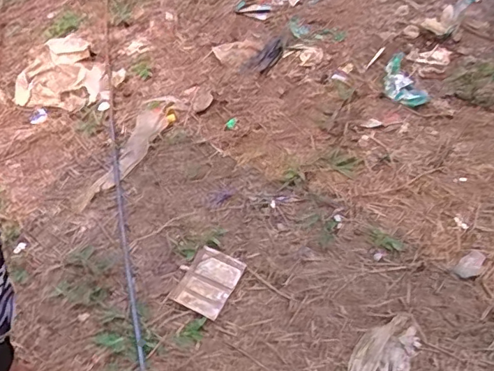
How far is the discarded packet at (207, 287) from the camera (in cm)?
60.8
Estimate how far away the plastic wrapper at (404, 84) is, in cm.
83.0
